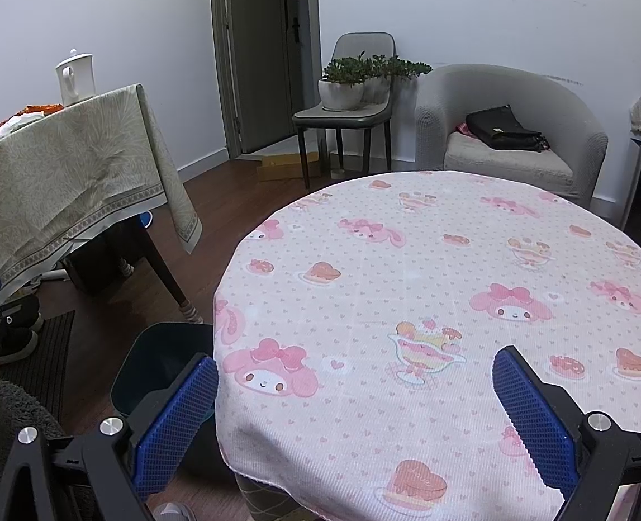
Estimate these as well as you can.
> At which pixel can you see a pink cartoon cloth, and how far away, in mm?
x=445, y=301, 268 millimeters
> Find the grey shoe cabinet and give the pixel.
I can't spot any grey shoe cabinet.
